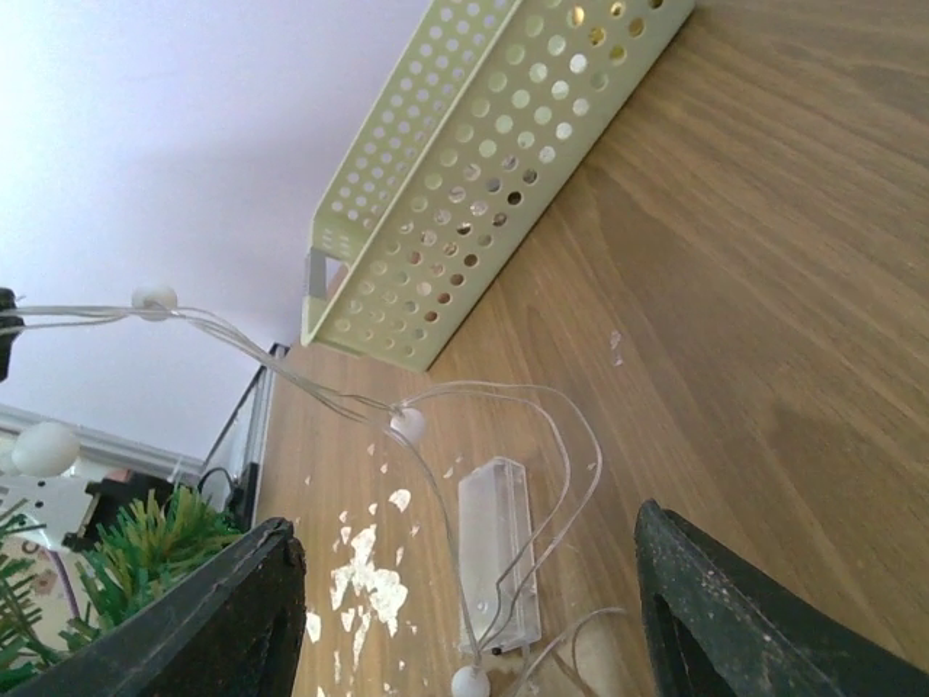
Please report the distance between the fingertips and the pale basket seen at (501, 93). (Unit: centimetres) Roughly is fine. Tell me briefly. 25 centimetres in a straight line.
